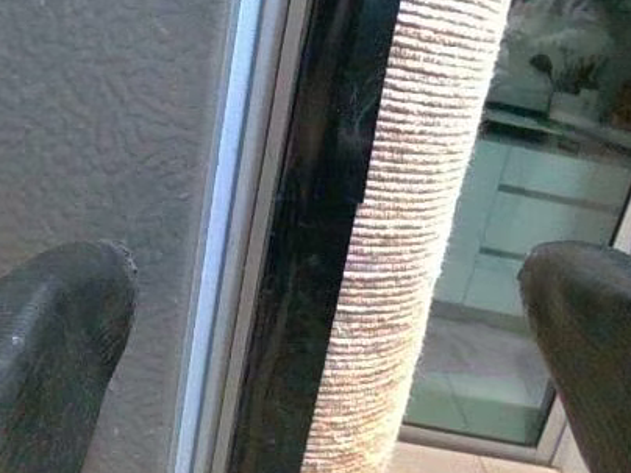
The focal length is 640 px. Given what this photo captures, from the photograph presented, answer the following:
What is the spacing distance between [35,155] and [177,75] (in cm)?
2.7

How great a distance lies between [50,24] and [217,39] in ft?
0.081

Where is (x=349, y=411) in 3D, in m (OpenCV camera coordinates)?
(0.006, 0.031, 0.115)

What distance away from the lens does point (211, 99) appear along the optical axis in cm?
9.3

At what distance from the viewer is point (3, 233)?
0.103 metres

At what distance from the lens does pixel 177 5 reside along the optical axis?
0.292ft

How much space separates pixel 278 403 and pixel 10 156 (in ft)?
0.194

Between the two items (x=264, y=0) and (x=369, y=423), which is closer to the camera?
(x=264, y=0)

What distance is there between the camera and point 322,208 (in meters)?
0.097

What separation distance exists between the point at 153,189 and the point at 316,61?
33 mm

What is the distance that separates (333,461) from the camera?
0.398 feet

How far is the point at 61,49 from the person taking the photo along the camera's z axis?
91 millimetres

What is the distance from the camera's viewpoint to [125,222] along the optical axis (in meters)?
0.101

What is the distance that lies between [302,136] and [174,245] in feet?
0.092

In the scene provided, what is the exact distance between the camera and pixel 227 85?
3.52 inches

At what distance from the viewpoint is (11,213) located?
0.333 feet

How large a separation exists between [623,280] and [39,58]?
0.280 ft

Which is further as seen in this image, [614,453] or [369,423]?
[369,423]

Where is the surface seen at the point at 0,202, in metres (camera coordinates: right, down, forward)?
(-0.051, -0.006, 0.101)

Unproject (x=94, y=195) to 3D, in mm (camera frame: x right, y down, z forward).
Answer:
(-35, -6, 100)
